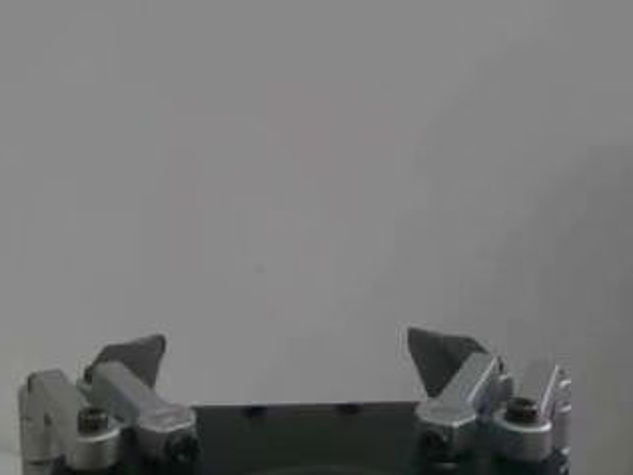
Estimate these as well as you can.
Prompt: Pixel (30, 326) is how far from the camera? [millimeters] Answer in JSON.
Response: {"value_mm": 489}

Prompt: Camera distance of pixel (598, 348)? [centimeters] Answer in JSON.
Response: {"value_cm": 58.5}

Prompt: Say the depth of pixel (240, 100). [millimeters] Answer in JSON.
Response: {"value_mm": 511}

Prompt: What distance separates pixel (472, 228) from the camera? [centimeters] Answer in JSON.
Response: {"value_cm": 55.7}

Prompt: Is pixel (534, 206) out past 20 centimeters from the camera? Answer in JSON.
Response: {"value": true}

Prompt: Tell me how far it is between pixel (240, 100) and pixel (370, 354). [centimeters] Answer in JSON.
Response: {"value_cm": 22.8}

